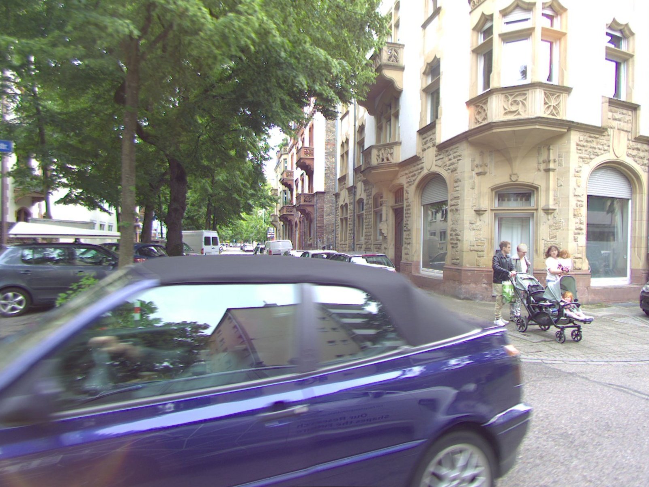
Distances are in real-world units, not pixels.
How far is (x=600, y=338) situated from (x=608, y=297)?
16.4 feet

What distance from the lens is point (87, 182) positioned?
1098cm

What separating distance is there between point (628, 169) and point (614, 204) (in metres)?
1.25

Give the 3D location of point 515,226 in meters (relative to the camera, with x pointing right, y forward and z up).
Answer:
(5.44, 11.23, 0.47)

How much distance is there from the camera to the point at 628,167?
37.0 feet

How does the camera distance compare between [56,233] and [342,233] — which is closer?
[56,233]

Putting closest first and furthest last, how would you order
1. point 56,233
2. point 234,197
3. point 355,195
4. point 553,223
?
point 56,233, point 553,223, point 355,195, point 234,197

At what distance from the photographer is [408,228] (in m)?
14.8

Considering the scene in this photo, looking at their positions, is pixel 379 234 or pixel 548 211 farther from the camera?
pixel 379 234

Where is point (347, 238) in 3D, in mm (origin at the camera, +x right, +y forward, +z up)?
(1274, 22391, 272)

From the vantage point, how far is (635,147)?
11.3 m

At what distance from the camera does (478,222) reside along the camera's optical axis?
11154 millimetres

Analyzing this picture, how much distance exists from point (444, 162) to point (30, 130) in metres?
12.1

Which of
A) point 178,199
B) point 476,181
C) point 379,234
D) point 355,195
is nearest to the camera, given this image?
point 476,181

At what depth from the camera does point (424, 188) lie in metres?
14.1

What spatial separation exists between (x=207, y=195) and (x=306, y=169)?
338 inches

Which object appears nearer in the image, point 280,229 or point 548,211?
point 548,211

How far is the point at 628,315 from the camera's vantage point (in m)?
8.74

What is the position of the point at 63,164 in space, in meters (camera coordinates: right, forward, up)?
(-7.26, 11.30, 2.11)

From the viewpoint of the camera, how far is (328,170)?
31.2m

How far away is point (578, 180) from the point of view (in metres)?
10.4

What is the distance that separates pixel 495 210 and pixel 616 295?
4.00 meters

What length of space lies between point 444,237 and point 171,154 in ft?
33.0
